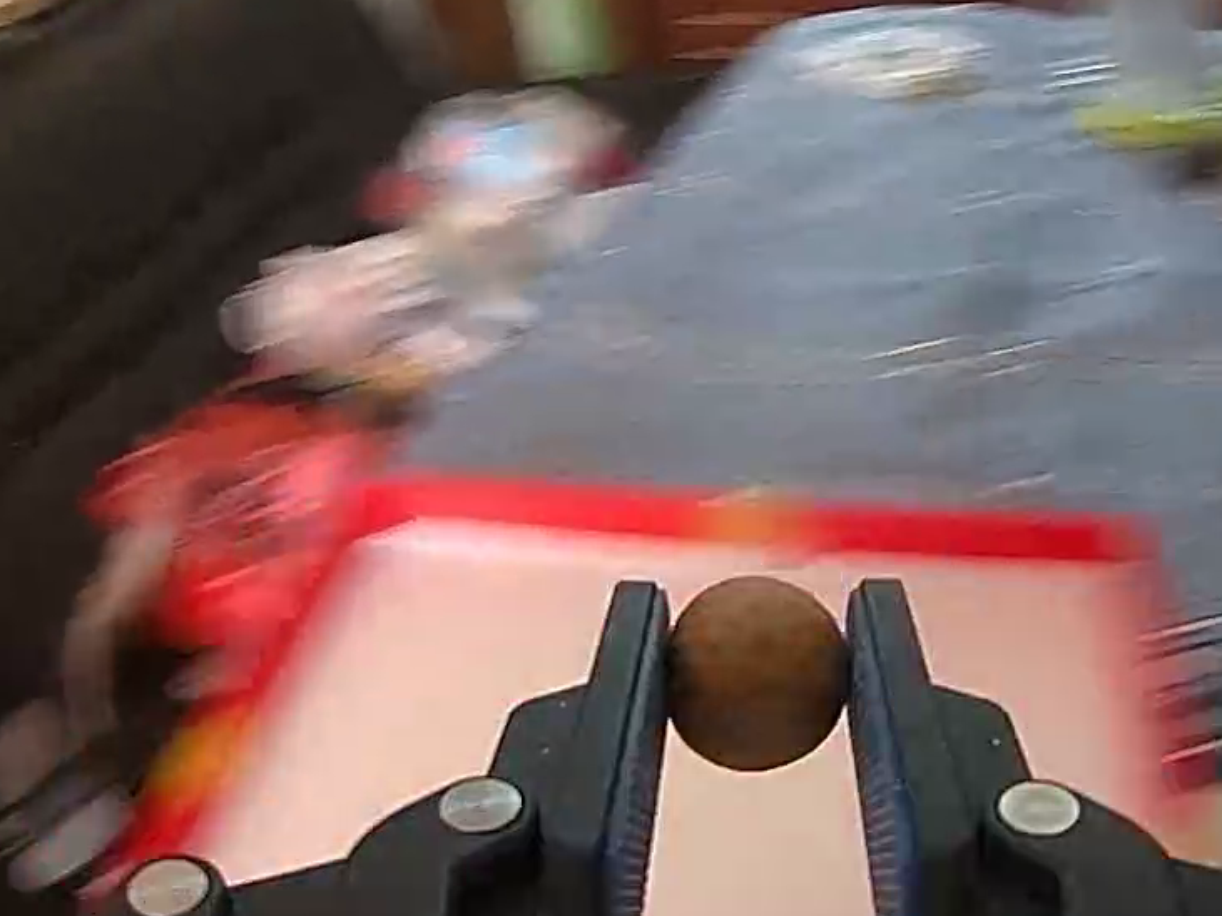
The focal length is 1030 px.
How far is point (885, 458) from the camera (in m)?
0.389
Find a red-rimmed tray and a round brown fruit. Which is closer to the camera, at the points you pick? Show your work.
Red-rimmed tray: pixel (761, 534), depth ≈ 32.8 cm
Round brown fruit: pixel (756, 674), depth ≈ 11.7 cm
Comparison: 11.7 < 32.8
Closer to the camera: round brown fruit
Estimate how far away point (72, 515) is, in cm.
77.3
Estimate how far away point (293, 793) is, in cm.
26.3
